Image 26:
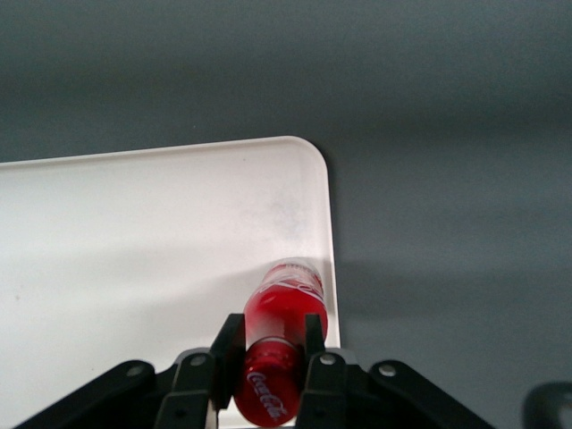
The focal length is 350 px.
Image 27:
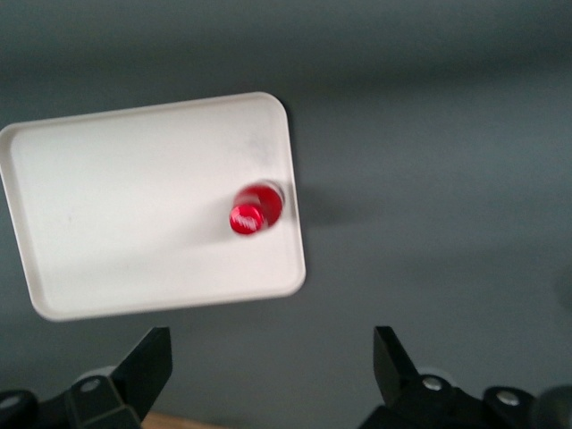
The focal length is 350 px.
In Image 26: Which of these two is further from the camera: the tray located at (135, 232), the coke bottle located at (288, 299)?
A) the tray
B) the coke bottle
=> A) the tray
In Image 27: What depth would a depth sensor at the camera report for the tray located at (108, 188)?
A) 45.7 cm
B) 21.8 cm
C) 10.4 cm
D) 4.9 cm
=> A) 45.7 cm
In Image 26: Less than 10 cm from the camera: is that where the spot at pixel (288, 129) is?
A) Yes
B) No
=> B) No
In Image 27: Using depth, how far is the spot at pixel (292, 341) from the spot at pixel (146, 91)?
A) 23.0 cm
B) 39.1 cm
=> B) 39.1 cm
